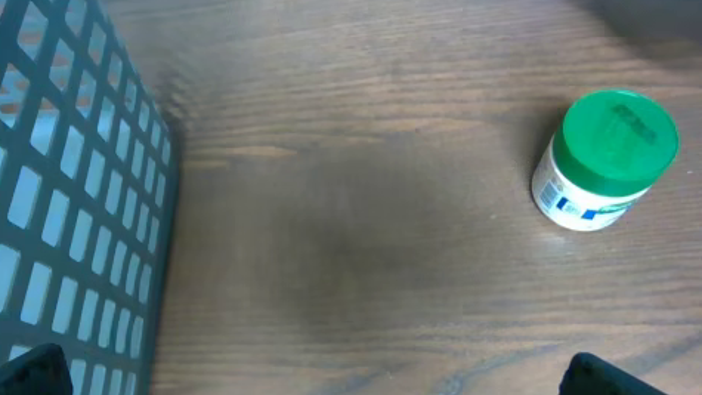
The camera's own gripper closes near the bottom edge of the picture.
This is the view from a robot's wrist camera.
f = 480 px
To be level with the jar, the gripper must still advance 8.0 inches.
